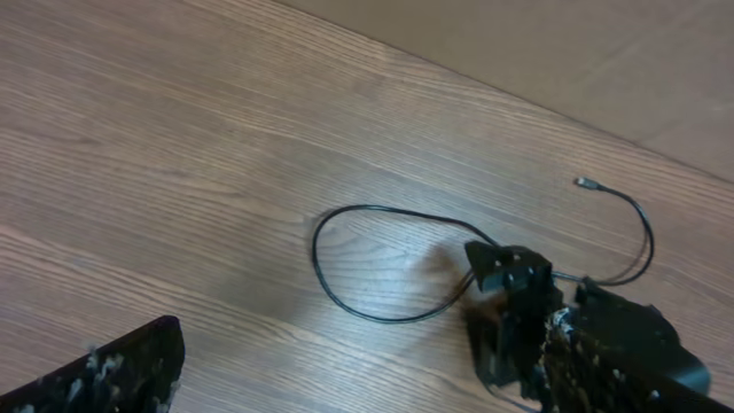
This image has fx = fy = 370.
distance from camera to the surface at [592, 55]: 40 cm
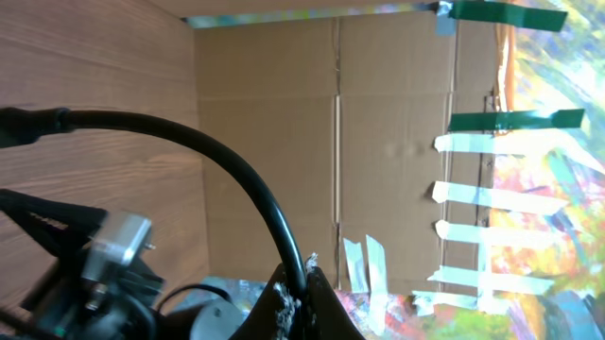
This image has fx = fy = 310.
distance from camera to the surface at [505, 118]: 78 cm
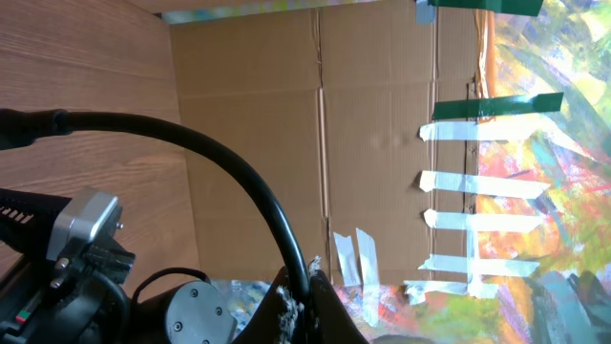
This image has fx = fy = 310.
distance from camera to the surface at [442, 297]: 92 cm
